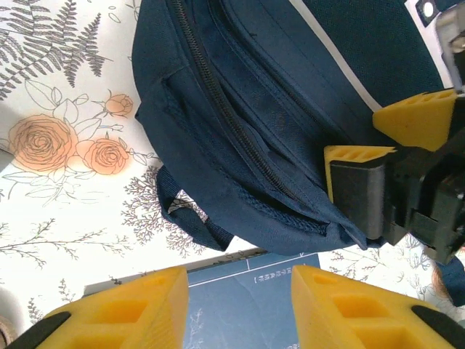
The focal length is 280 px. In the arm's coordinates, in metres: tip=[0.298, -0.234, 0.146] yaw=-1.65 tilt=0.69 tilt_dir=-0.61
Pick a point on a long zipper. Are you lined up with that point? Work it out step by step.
Long zipper: at (207, 76)
Where the gripper would land if lowered vertically: (173, 242)
Gap right in the picture ≈ 0.002 m
Gap up in the picture ≈ 0.092 m
Picture right, in the arm's axes = (cos(yaw), sin(yaw)) = (cos(-1.65), sin(-1.65)) = (-0.079, -0.997)
Picture up, in the arm's axes = (-sin(yaw), cos(yaw)) = (0.997, -0.079)
Move = gap right × picture right + gap up × picture up = 0.002 × (-0.079, -0.997) + 0.092 × (0.997, -0.079) = (0.092, -0.009) m
Target = tip + move = (0.298, -0.234) + (0.092, -0.009) = (0.390, -0.243) m
Distance to move = √(0.092² + (-0.009)²) = 0.092 m
Lined up (within 0.02 m)? 0.092 ≥ 0.02, so no
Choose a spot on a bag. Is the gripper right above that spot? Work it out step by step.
Bag: at (249, 85)
Where the gripper would land if lowered vertically: (173, 242)
Gap right in the picture ≈ 0.035 m
Gap up in the picture ≈ 0.101 m
Picture right, in the arm's axes = (cos(yaw), sin(yaw)) = (cos(-1.65), sin(-1.65)) = (-0.079, -0.997)
Picture up, in the arm's axes = (-sin(yaw), cos(yaw)) = (0.997, -0.079)
Move = gap right × picture right + gap up × picture up = 0.035 × (-0.079, -0.997) + 0.101 × (0.997, -0.079) = (0.098, -0.043) m
Target = tip + move = (0.298, -0.234) + (0.098, -0.043) = (0.396, -0.277) m
Distance to move = √(0.098² + (-0.043)²) = 0.107 m
Lined up (within 0.02 m)? 0.107 ≥ 0.02, so no
